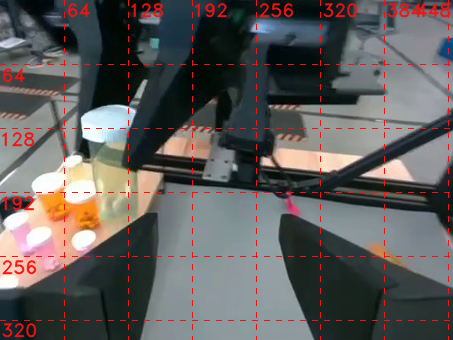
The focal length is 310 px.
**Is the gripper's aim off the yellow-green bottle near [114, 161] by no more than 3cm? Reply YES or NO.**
NO.

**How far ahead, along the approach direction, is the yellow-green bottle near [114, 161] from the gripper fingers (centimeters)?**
Approx. 4cm.

